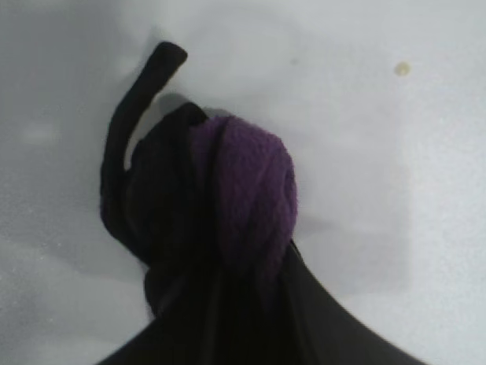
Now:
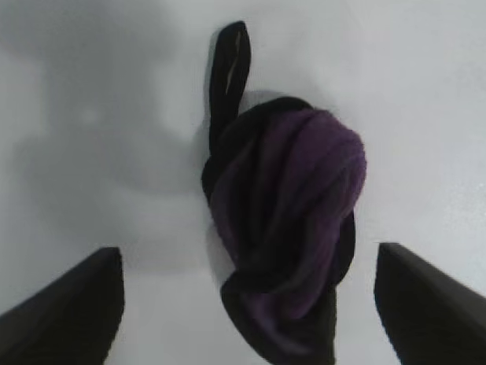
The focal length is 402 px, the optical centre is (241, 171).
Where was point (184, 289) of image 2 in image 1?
out of view
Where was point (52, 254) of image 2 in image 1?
out of view
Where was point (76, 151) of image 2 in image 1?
out of view
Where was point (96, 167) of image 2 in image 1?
out of view
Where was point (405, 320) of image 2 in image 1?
on the gripper
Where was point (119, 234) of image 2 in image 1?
out of view
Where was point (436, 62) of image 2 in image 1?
[278, 106]
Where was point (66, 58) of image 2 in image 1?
out of view
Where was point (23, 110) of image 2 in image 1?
out of view
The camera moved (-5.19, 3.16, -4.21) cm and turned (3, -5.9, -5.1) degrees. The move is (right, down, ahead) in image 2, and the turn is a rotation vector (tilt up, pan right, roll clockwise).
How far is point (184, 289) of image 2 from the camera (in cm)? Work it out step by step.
Match in image 1: out of view, so can't triangulate
Depth ≈ 18.1 cm
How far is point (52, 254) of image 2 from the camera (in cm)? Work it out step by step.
Match in image 1: out of view, so can't triangulate
Depth ≈ 18.9 cm
